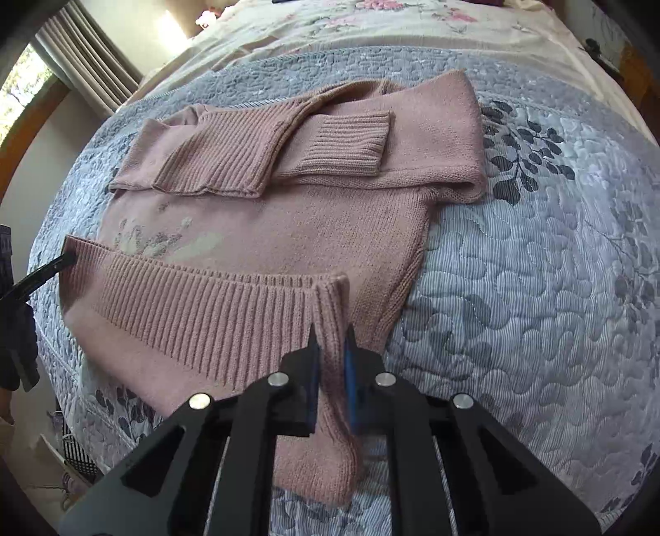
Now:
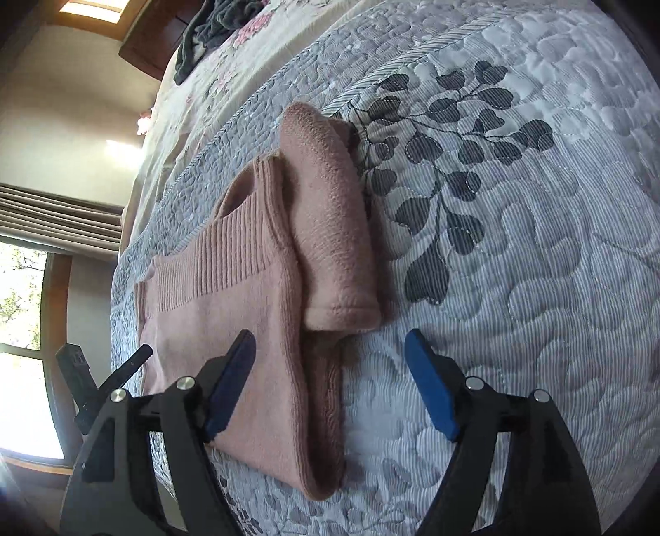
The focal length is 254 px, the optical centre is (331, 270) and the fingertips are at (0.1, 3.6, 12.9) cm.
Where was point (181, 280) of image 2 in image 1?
[239, 124]
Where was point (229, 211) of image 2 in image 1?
[338, 96]
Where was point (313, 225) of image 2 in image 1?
[453, 131]
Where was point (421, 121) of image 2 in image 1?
[513, 131]
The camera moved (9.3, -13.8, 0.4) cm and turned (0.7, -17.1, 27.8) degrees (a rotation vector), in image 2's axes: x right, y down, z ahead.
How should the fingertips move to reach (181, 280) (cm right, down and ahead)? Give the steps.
Same point in image 1: (239, 124)
Lens distortion: too large to triangulate
Estimated depth ≈ 29.7 cm
Right of the camera ≈ -20.0 cm
Down from the camera ≈ 1.4 cm
From the fingertips = (right, down, depth) - fingertips = (-20.0, 1.4, 29.7) - (0.1, 3.6, 12.9) = (-20.1, -2.2, 16.8) cm
Would the fingertips close on that exact spot? no
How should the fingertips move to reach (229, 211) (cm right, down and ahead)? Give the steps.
Same point in image 1: (338, 96)
Lens distortion: too large to triangulate
Estimated depth ≈ 25.1 cm
Right of the camera ≈ -10.9 cm
Down from the camera ≈ -6.4 cm
From the fingertips = (right, down, depth) - fingertips = (-10.9, -6.4, 25.1) - (0.1, 3.6, 12.9) = (-11.0, -10.0, 12.2) cm
Would the fingertips close on that exact spot? no
